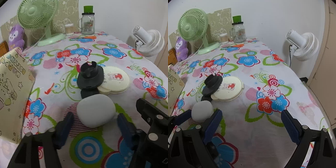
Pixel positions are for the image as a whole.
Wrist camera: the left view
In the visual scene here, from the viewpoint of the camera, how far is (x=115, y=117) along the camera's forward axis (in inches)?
4.47

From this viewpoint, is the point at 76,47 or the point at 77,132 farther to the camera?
the point at 76,47

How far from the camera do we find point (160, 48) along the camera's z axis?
398 millimetres

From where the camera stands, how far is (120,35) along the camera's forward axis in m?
0.607

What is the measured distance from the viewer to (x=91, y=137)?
97 mm

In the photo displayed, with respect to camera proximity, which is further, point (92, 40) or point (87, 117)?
point (92, 40)

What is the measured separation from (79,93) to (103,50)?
0.632ft

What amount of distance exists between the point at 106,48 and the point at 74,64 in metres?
0.144

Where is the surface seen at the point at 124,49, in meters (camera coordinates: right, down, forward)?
(0.152, -0.136, 0.280)

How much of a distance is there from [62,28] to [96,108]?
58.8cm

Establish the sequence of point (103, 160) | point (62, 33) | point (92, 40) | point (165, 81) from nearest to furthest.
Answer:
point (103, 160) → point (165, 81) → point (92, 40) → point (62, 33)

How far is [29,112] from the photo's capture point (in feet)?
0.432

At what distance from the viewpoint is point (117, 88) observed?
0.144 meters

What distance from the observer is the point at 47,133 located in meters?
0.067

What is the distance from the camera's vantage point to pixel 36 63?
251mm

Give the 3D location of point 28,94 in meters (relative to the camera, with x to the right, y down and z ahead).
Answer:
(-0.121, 0.020, 0.155)

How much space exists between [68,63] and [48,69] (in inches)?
2.19
